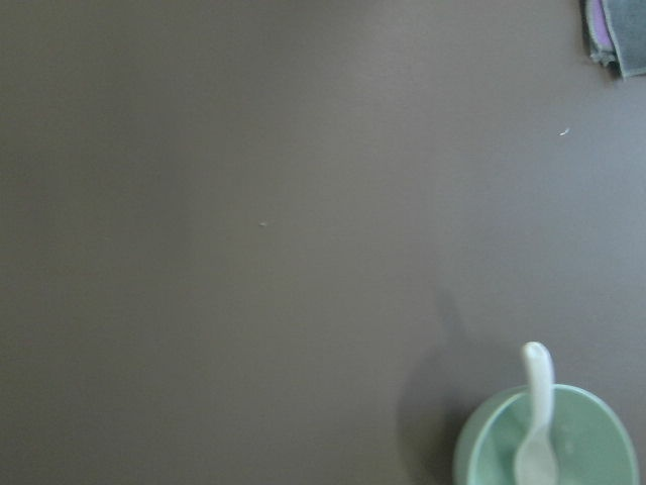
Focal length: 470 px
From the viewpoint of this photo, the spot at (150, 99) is 33.1 cm away.
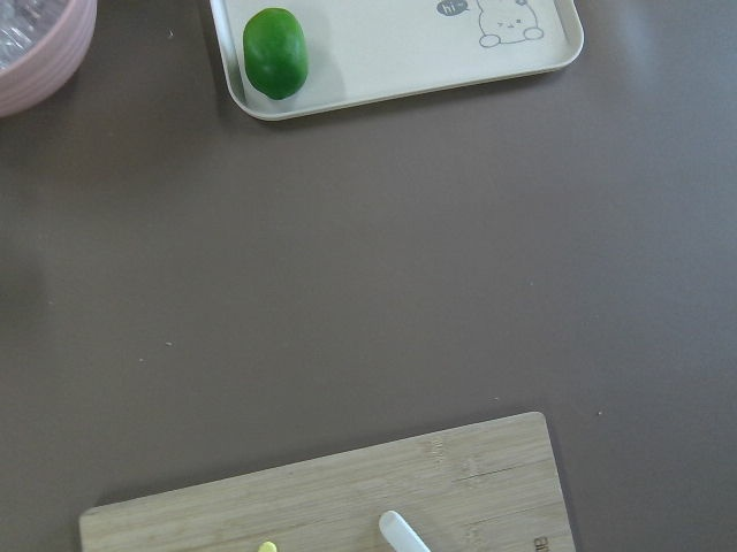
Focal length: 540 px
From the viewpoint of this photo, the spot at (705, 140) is 46.7 cm away.
